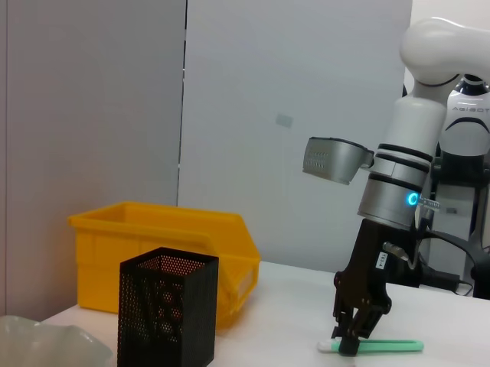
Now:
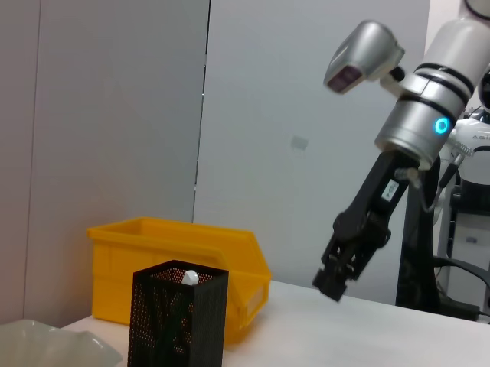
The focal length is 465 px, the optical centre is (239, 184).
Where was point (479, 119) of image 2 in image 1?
[459, 91]
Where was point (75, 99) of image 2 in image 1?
[49, 80]
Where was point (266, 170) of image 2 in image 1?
[250, 150]
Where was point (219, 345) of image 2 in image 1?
[211, 332]
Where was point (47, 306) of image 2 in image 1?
[30, 297]
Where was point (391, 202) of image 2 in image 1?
moved
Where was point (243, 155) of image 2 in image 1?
[227, 134]
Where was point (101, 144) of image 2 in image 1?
[79, 127]
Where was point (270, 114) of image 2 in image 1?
[254, 91]
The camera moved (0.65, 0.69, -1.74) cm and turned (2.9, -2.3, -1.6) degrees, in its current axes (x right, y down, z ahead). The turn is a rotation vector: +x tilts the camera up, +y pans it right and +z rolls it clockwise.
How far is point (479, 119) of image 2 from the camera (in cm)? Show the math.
Same point in image 1: (459, 91)
Lens distortion: small
Without the rotation = (459, 91) rotated by (-2.9, 2.3, 1.6) degrees = (483, 120)
Disparity in x = 483 - 479 = 4 px, too small to triangulate
Depth ≈ 213.3 cm
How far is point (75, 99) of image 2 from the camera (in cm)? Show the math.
Same point in image 1: (49, 80)
Lens distortion: small
Without the rotation = (49, 80) rotated by (-2.9, 2.3, 1.6) degrees = (75, 101)
Disparity in y = 101 - 99 = 2 px, too small to triangulate
Depth ≈ 61.0 cm
